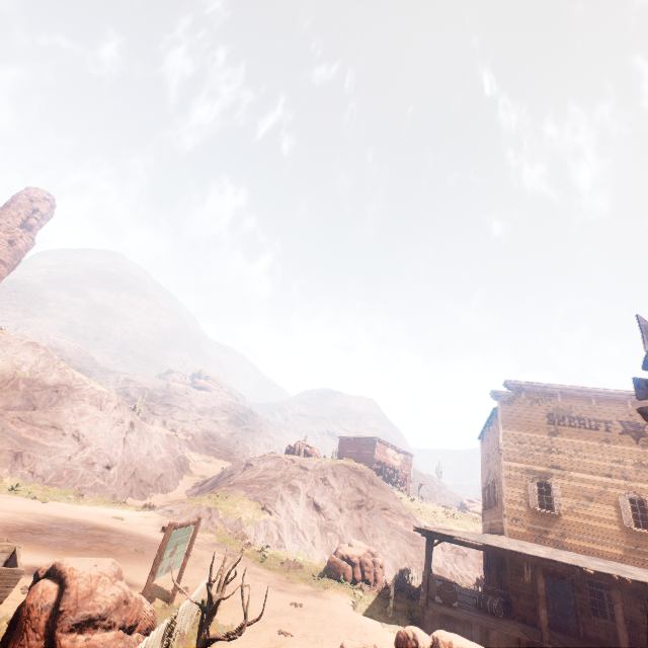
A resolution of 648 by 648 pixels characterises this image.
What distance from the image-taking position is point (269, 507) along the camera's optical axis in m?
28.2

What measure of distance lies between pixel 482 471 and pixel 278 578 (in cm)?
1685

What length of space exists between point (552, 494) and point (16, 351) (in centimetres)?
4969

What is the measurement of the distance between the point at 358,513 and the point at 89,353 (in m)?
73.5

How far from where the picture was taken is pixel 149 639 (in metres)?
5.64

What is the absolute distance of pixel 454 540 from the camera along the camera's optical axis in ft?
46.2

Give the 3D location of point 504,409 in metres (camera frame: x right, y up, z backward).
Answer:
(11.16, -5.28, -20.00)

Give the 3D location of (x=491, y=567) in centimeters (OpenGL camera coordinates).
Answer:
(1023, -1487, -1978)

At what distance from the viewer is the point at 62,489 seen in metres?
25.9

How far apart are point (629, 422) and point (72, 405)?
4421cm

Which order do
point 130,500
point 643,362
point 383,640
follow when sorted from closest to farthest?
1. point 643,362
2. point 383,640
3. point 130,500

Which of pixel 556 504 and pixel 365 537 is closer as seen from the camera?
pixel 556 504

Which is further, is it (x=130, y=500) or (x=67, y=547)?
(x=130, y=500)

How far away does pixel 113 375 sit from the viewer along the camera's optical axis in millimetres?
71250

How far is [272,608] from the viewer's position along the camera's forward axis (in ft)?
39.3

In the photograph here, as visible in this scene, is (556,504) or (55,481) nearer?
(556,504)

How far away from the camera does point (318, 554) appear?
2473 centimetres

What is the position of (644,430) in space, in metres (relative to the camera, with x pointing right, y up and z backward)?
(17.46, -5.82, -17.66)

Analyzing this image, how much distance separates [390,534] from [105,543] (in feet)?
73.2

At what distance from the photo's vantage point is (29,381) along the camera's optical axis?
1286 inches

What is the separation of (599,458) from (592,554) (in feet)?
15.5

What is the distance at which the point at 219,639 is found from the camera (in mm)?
5641

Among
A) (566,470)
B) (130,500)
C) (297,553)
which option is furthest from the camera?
(130,500)
